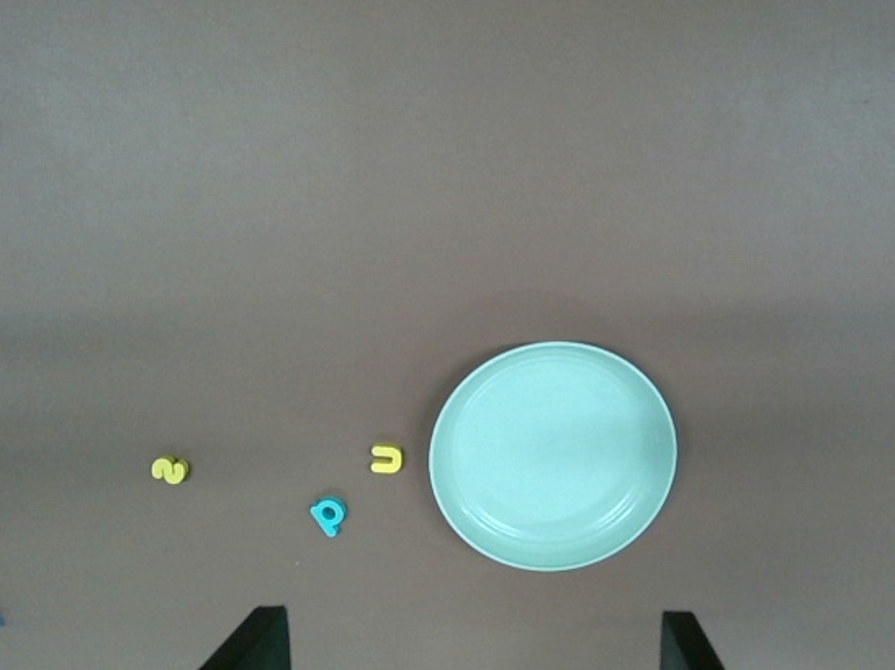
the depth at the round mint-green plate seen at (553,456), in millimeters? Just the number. 527
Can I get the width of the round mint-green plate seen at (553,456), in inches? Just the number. 7.7
